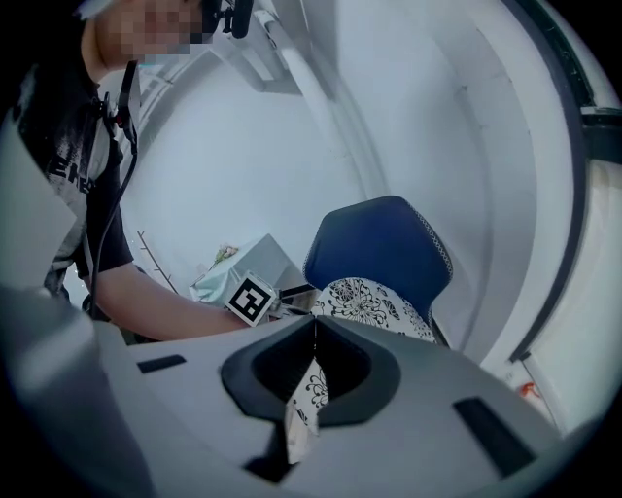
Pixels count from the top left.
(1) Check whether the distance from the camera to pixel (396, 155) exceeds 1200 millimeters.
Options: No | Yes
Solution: No
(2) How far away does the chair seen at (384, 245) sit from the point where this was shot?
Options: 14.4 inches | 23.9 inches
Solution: 14.4 inches
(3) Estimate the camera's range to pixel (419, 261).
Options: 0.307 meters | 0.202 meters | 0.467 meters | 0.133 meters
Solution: 0.307 meters
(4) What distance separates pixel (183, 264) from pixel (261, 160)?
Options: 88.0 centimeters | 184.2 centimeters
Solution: 184.2 centimeters
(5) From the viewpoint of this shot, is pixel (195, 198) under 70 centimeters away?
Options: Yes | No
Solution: No
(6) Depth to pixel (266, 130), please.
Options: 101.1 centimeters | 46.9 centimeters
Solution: 101.1 centimeters
